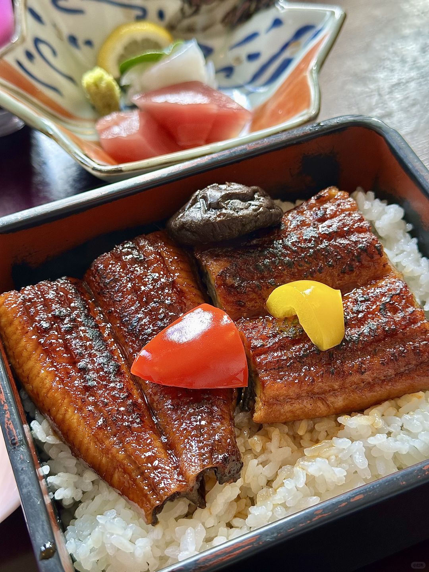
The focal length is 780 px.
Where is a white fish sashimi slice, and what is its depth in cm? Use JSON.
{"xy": [170, 71], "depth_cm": 40.3}
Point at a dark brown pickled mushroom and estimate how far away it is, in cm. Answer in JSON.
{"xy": [223, 213], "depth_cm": 28.2}
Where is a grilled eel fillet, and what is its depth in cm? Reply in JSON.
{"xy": [138, 318], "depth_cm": 27.8}
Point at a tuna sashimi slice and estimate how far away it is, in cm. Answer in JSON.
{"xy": [194, 113], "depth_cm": 37.9}
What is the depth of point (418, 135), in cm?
38.2
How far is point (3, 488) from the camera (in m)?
0.268
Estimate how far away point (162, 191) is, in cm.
29.8
